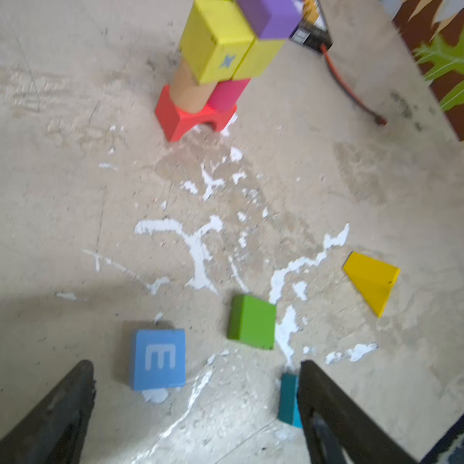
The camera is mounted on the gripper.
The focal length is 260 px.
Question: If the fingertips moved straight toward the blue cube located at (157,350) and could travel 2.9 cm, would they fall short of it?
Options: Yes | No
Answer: Yes

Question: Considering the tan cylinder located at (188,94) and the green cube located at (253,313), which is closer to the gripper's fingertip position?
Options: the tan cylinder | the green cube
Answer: the green cube

